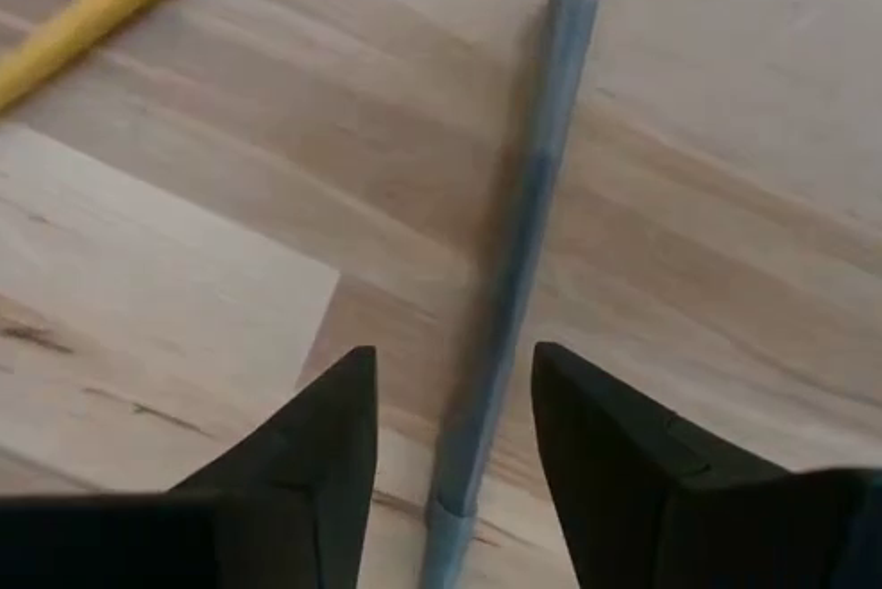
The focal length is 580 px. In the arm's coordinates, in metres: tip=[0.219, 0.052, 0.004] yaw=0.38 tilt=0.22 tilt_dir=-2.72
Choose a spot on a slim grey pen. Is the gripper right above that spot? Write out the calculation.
Slim grey pen: pixel (471, 421)
Where the gripper would land: (465, 330)
Error right in the picture ≈ 0.003 m
Error up in the picture ≈ -0.022 m
Picture right, in the arm's axes = (cos(yaw), sin(yaw)) = (cos(0.38), sin(0.38)) = (0.929, 0.371)
Picture up, in the arm's axes = (-sin(yaw), cos(yaw)) = (-0.371, 0.929)
Move = error right · picture right + error up · picture up = 0.003 · (0.929, 0.371) + (-0.022) · (-0.371, 0.929) = (0.011, -0.019) m
New position = tip + move = (0.219, 0.052) + (0.011, -0.019) = (0.230, 0.033) m
Distance to move = √(0.011² + (-0.019)²) = 0.022 m
Lined up (within 0.02 m)? 0.022 ≥ 0.02, so no
